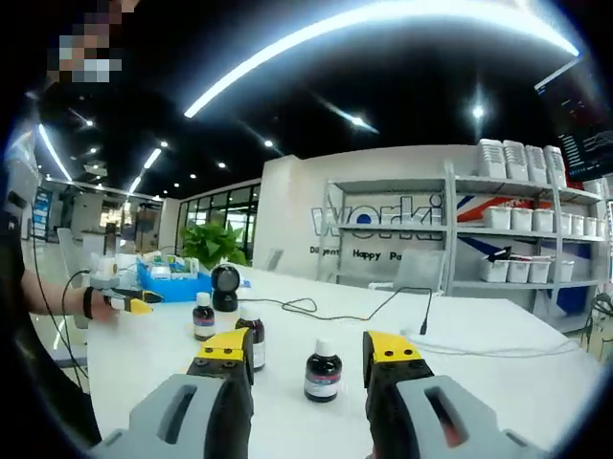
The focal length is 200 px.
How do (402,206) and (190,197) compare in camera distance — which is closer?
(402,206)

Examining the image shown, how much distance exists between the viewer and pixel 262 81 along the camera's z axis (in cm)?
185.6

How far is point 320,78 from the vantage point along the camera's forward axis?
179.2 centimetres

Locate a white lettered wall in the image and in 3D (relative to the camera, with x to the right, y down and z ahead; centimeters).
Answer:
[287,215], at (-45.0, -33.8, 334.9)

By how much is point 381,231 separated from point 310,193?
1373 mm

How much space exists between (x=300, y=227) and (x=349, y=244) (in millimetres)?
933

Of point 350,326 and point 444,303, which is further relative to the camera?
point 444,303

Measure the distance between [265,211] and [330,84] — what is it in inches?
95.07

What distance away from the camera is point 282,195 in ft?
11.159

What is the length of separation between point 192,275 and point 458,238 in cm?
264.8

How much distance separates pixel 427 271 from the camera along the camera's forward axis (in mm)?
1570

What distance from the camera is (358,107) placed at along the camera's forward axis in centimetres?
220.2

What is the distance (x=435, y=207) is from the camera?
2.308m

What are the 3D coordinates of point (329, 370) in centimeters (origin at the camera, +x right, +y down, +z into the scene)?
(1.7, 16.5, 20.8)

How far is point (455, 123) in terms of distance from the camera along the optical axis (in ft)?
6.222

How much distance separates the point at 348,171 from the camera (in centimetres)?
303.8

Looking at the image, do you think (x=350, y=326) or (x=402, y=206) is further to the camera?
(x=402, y=206)

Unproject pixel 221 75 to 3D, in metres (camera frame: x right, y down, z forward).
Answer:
(-1.091, -1.889, 1.618)
